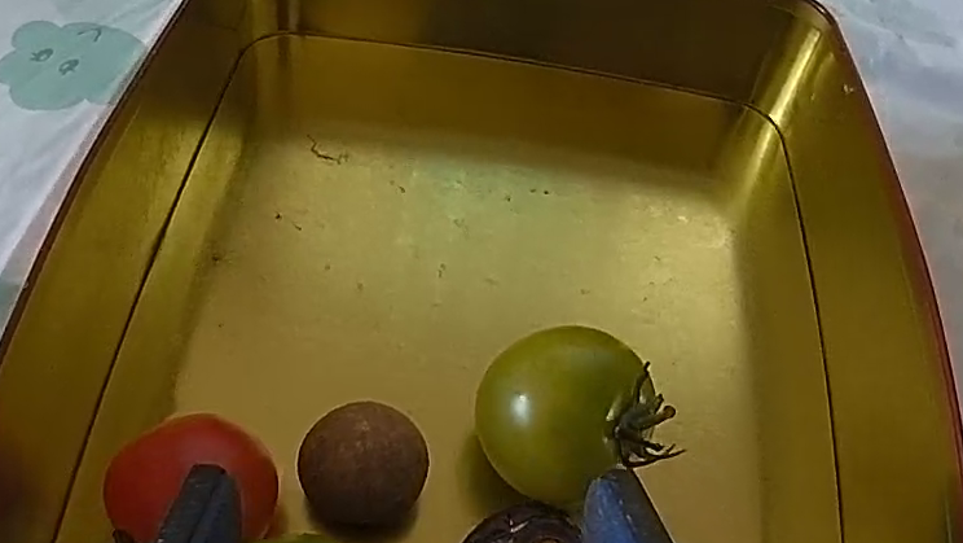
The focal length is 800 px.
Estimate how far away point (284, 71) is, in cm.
23.6
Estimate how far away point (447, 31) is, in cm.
23.7
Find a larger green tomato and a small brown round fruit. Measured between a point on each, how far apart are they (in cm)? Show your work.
Larger green tomato: at (564, 414), depth ≈ 14.4 cm
Small brown round fruit: at (364, 465), depth ≈ 14.7 cm
Offset across the image ≈ 3.9 cm
Depth offset = 14.7 − 14.4 = 0.3 cm
Total distance = √(offset across the image² + depth offset²) = √(3.9² + 0.3²) = 3.9 cm
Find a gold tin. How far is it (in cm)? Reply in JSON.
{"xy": [536, 22], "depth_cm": 22.9}
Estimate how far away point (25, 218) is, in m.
0.202
